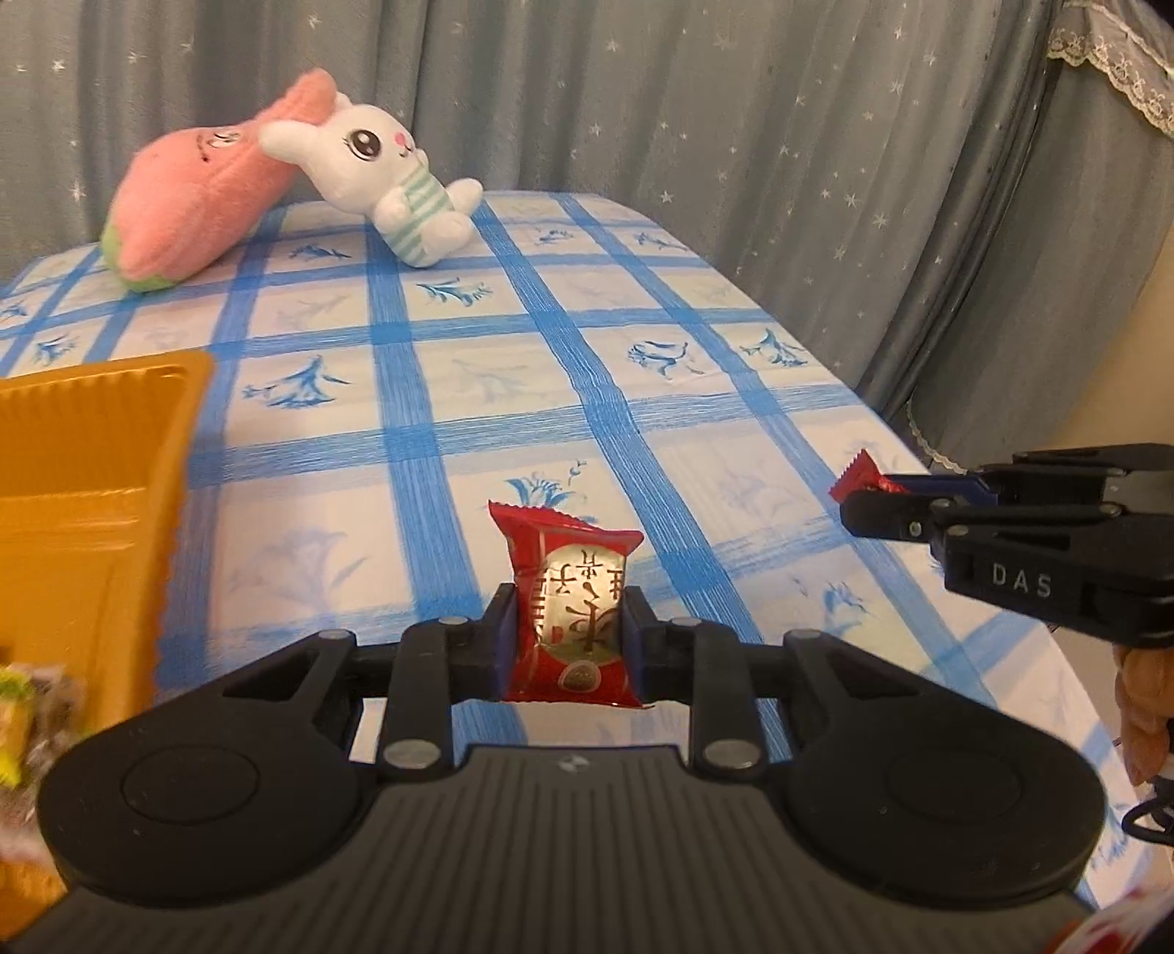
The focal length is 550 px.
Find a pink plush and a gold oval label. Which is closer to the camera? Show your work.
Pink plush: pixel (199, 199), depth ≈ 31.2 cm
Gold oval label: pixel (573, 610), depth ≈ 14.1 cm
Depths: 14.1 < 31.2
Answer: gold oval label
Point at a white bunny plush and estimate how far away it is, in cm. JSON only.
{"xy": [382, 169], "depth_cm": 35.5}
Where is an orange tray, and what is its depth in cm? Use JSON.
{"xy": [111, 456], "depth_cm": 20.9}
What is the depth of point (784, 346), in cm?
43.2
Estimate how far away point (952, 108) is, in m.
0.679
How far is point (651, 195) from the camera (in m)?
0.761
